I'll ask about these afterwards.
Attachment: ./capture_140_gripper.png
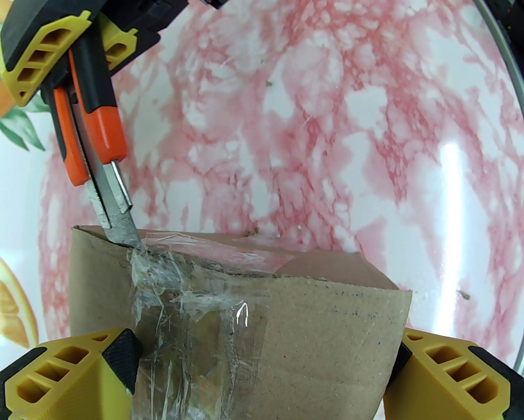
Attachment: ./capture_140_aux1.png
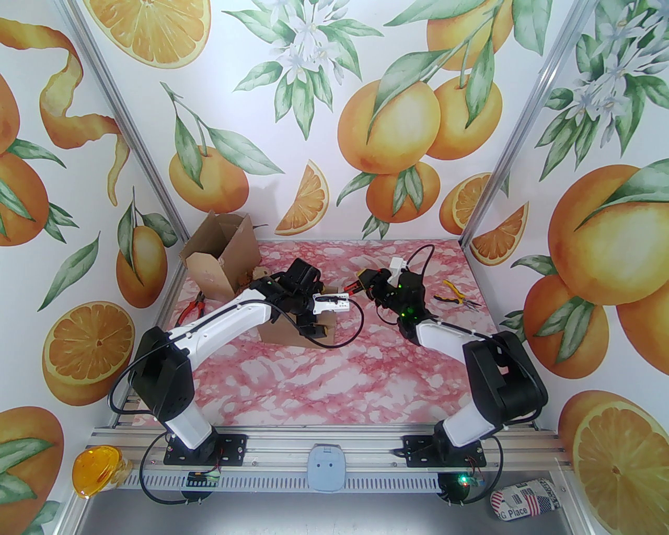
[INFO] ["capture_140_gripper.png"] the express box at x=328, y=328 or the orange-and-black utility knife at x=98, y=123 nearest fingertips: The express box.
